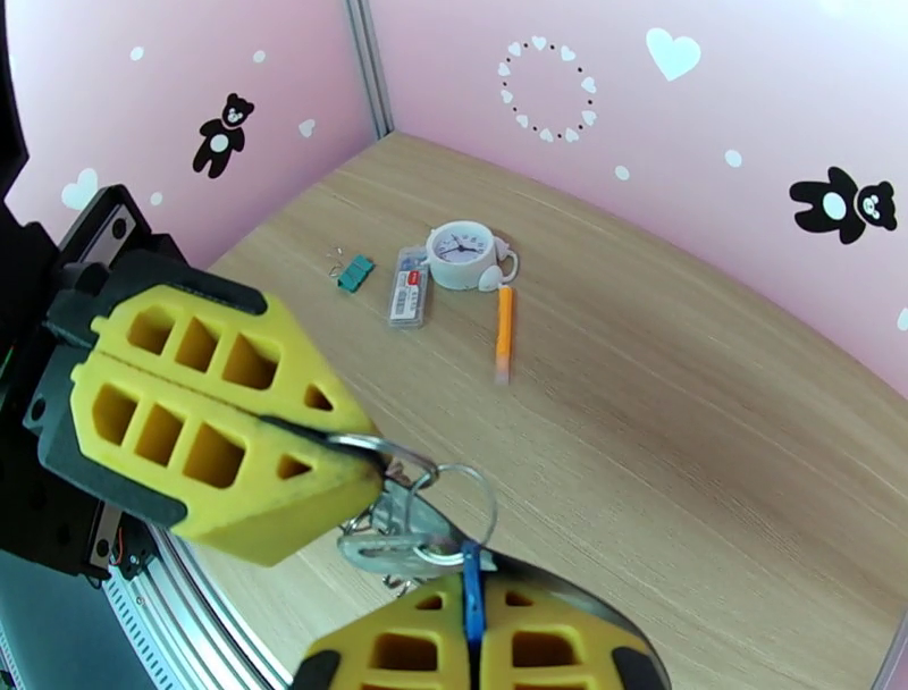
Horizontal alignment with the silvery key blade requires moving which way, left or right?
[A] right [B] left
[B] left
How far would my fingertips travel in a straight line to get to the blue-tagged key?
1.5 centimetres
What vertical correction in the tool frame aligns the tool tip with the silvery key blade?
0.8 centimetres up
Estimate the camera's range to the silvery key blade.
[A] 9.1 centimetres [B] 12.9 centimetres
[A] 9.1 centimetres
